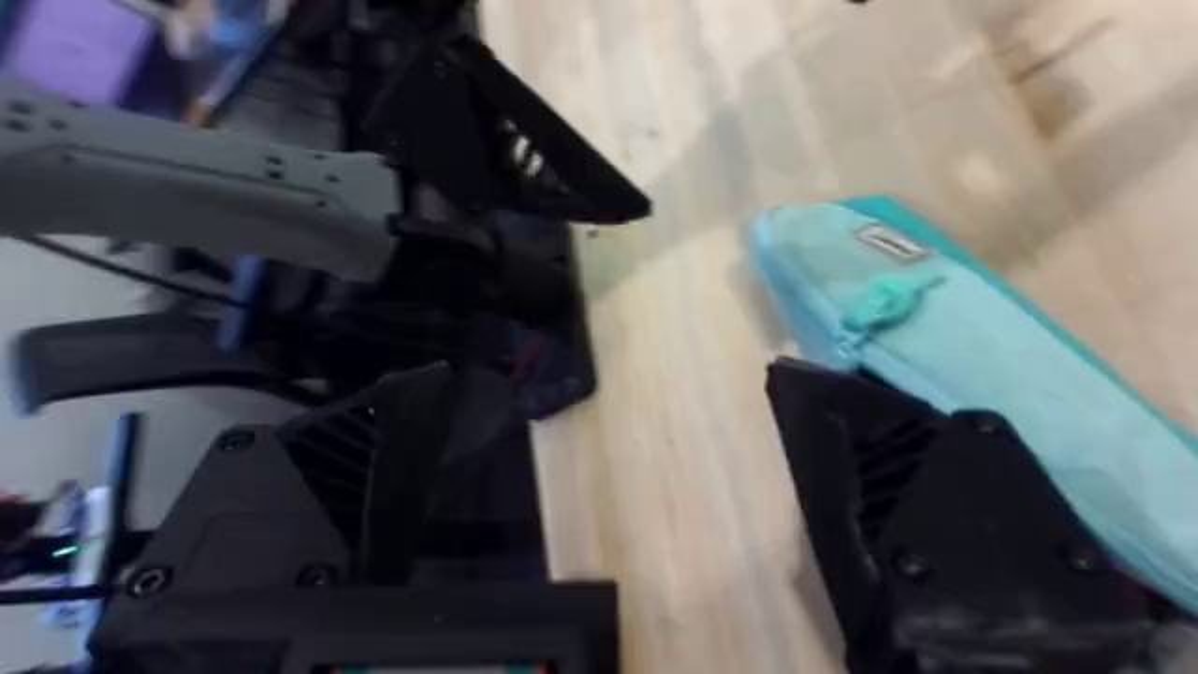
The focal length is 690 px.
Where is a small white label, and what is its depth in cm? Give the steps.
Pixel: (875, 234)
Endpoints: (861, 228), (922, 258)
Apparent size = √((922 - 861)² + (258 - 228)²) = 68 px
Physical size ≈ 3.1 cm
Distance from the camera = focal length · physical size / apparent size = 690 · 3.1 / 68 = 31.5 cm
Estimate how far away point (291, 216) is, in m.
0.367
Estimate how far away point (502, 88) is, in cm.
23.3
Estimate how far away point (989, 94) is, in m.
0.338
